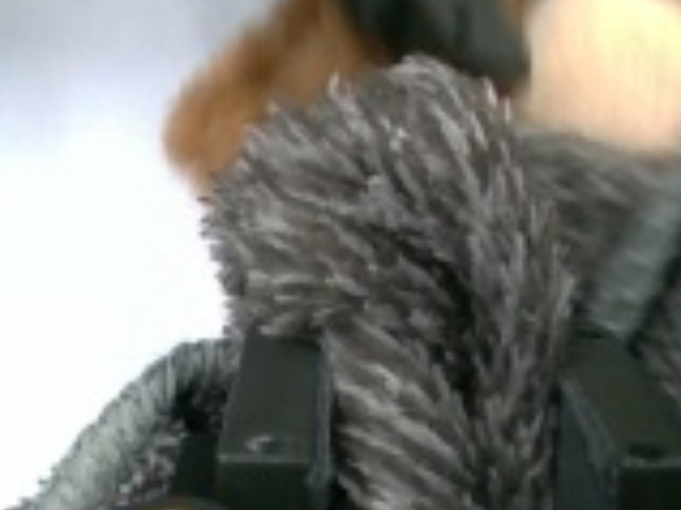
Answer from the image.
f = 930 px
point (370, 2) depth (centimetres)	13.0
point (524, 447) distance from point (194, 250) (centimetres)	16.4
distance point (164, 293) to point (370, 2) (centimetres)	12.0
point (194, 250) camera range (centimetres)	24.0
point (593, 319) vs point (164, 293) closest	point (593, 319)
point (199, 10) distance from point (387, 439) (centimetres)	23.8
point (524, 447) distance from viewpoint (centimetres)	8.6
